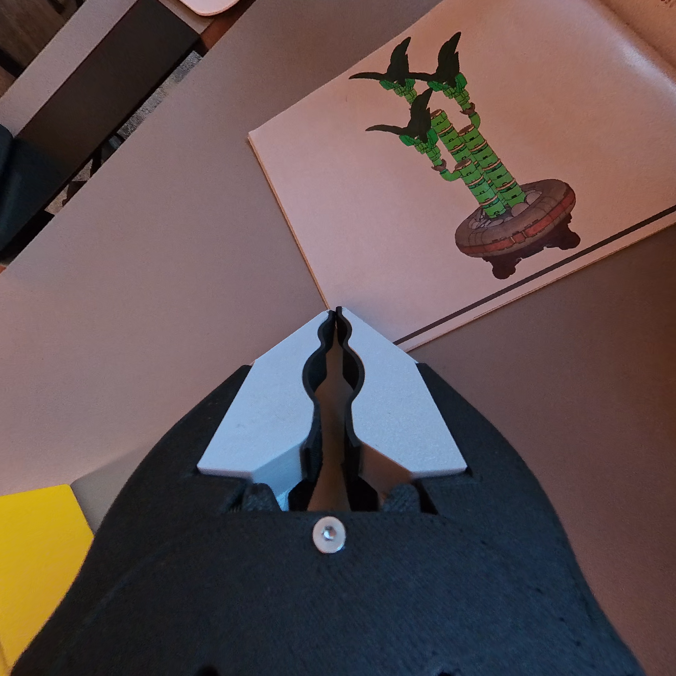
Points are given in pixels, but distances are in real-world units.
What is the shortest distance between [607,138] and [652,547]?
0.177 m

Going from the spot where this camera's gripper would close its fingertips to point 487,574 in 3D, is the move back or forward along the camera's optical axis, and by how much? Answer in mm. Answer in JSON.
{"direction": "back", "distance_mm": 107}

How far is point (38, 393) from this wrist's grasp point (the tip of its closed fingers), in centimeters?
22.3

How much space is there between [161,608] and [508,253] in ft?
0.549

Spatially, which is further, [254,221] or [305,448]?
[254,221]

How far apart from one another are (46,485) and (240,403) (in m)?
0.208

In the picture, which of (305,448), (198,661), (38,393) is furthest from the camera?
(38,393)

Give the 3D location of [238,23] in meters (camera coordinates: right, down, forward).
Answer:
(-0.074, -0.236, 0.212)

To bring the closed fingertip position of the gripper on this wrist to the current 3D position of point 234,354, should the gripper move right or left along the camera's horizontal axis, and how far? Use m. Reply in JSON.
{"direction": "left", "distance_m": 0.060}

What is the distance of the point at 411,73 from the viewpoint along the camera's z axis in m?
0.167

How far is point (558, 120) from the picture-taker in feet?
0.463

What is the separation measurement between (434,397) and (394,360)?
2.0cm

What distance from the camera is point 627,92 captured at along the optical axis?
0.135m

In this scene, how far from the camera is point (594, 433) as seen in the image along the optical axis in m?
0.119

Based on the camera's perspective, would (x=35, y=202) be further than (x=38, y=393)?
Yes

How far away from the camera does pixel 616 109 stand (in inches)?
5.33

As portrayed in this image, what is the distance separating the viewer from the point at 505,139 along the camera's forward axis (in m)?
0.146

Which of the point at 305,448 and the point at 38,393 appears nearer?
the point at 305,448

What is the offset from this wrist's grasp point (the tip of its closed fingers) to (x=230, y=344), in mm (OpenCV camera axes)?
(-63, 18, 16)

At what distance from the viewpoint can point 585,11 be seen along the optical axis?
14.7 cm

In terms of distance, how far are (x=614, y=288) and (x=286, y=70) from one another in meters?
0.234

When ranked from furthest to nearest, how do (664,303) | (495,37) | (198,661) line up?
1. (495,37)
2. (664,303)
3. (198,661)

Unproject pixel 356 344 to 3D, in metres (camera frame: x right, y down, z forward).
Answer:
(0.007, 0.002, 0.106)

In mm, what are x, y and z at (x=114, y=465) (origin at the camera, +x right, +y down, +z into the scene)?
(-138, 79, 175)

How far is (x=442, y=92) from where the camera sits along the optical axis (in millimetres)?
160

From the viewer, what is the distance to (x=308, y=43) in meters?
0.192

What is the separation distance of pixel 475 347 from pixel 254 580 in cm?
12.5
